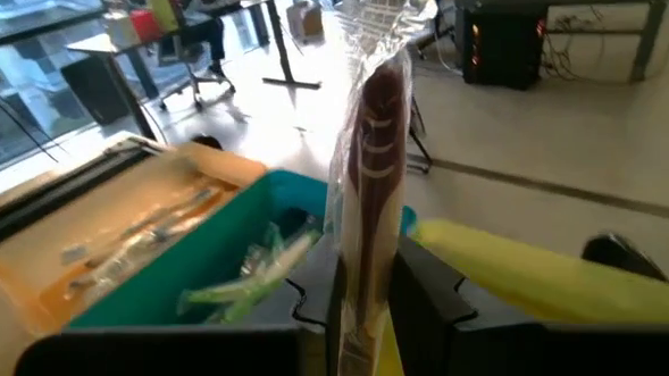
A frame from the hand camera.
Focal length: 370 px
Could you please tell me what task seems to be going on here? Picking up and sorting wrapped items
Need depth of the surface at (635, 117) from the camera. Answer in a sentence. The surface at (635, 117) sits about 1.9 m away.
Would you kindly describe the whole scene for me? A gripper holds up a slim, dark reddish-brown and pale item in clear plastic, with a teal bin and an orange container below, each with more items inside. Behind them is a bright room with a pale floor, large windows and desks, and someone is sitting at one of the desks. Something long and yellow is also visible on the right.
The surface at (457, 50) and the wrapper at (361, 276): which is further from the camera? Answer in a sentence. I'd go with the surface at (457, 50).
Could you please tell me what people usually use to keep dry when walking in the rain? An umbrella or a raincoat
